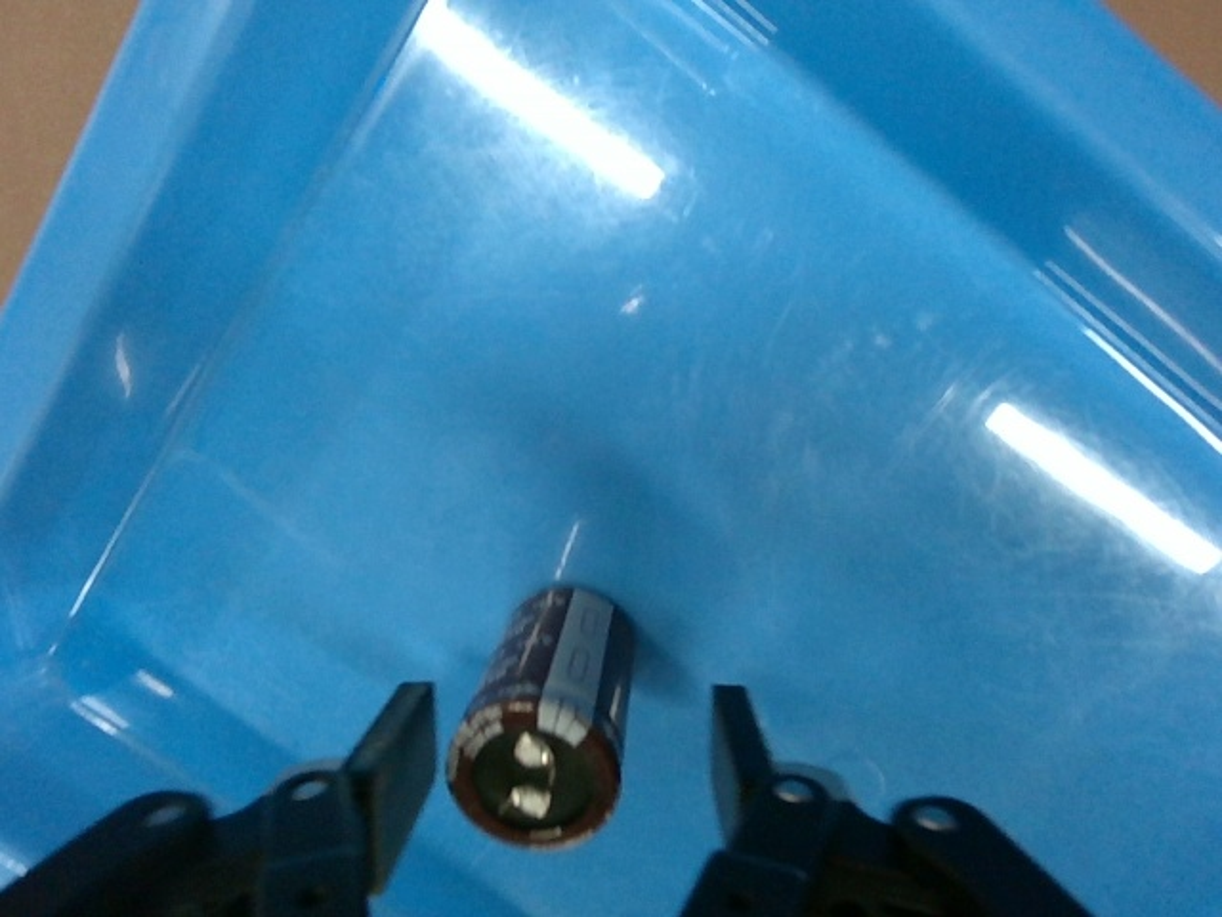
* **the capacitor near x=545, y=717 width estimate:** 2.8 cm.
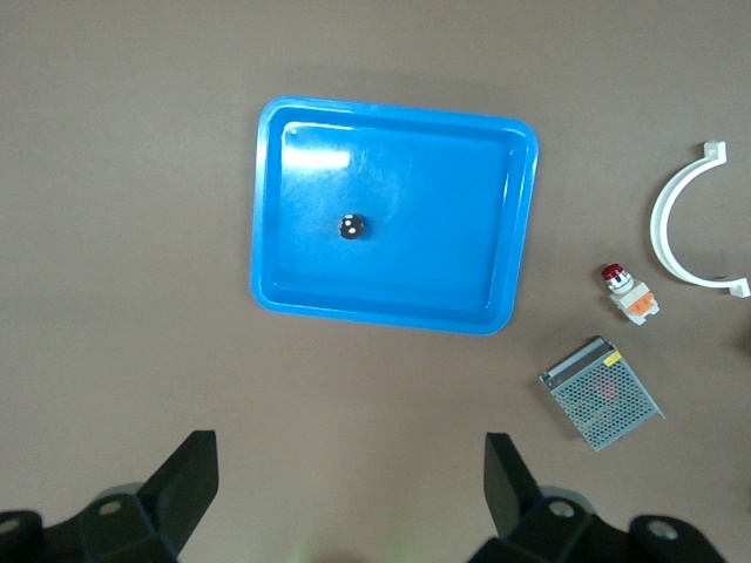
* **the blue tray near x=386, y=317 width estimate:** 33.5 cm.
